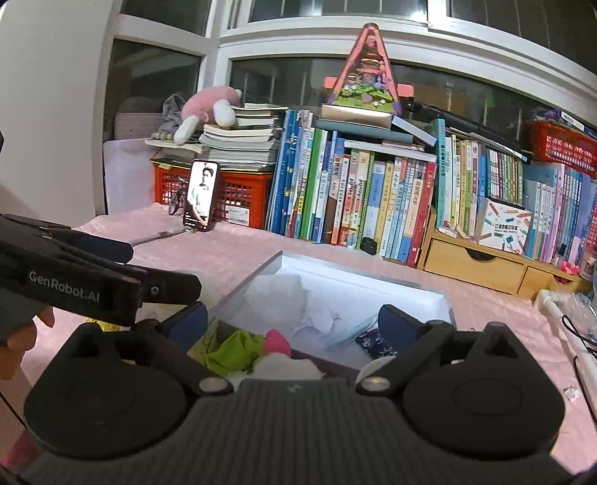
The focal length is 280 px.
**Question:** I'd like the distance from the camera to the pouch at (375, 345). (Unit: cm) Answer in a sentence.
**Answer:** The pouch at (375, 345) sits 29.3cm from the camera.

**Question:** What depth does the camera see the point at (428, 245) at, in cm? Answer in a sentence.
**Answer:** The point at (428, 245) appears at a camera distance of 53.4cm.

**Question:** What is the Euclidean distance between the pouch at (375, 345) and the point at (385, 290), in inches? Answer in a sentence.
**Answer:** The Euclidean distance from the pouch at (375, 345) to the point at (385, 290) measures 6.2in.

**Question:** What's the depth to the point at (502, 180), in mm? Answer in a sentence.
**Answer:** In camera coordinates, the point at (502, 180) has a depth of 485mm.

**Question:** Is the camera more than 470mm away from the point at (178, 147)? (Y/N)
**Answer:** Y.

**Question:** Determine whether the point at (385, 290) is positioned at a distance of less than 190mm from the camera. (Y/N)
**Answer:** N.

